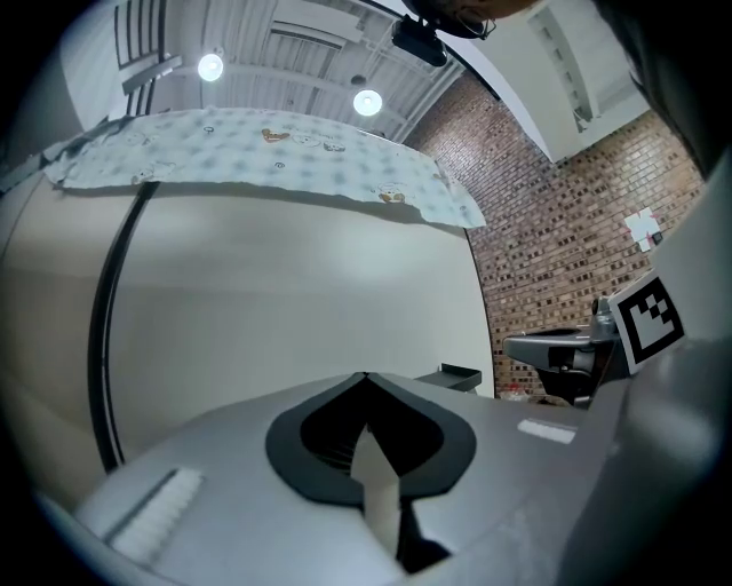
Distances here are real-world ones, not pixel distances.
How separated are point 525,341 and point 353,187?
0.412 m

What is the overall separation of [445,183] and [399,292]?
1.648 ft

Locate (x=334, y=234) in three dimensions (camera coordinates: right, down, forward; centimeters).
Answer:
(-6.4, -11.2, 32.8)

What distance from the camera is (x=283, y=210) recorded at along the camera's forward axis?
29.9 cm

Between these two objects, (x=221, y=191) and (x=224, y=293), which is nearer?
(x=224, y=293)

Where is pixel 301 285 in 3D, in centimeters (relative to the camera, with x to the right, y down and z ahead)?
(-10.8, -0.9, 27.4)

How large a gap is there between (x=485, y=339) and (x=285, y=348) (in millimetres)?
488

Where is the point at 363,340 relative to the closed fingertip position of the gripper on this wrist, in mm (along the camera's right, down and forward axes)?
(-15, 31, 177)

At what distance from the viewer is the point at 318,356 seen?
9.92 inches

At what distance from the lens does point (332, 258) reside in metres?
0.310

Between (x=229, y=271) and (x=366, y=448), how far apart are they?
0.366 m

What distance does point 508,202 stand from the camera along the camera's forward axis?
181.1 centimetres

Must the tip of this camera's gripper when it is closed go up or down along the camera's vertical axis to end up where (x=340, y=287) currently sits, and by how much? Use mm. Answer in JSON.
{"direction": "up", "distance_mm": 59}

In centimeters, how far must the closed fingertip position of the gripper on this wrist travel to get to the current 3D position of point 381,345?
19.3

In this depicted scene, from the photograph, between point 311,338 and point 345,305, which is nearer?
point 311,338

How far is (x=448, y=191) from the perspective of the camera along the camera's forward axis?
53.4 cm

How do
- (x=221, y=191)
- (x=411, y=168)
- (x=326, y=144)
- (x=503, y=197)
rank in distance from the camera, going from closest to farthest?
(x=221, y=191) → (x=326, y=144) → (x=411, y=168) → (x=503, y=197)

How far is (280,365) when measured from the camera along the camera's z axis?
227 mm

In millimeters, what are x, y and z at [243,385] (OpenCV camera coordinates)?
(-177, 134, 197)

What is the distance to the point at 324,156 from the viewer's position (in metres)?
0.367

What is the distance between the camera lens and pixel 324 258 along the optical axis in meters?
0.305

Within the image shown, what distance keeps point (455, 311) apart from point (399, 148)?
0.618m

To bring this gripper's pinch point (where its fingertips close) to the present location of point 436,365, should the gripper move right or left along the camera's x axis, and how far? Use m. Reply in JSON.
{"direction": "right", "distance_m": 0.136}

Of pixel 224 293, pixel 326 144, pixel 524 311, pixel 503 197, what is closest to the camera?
pixel 224 293

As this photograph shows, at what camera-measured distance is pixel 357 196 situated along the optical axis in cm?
35.1

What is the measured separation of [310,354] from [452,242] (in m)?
0.480
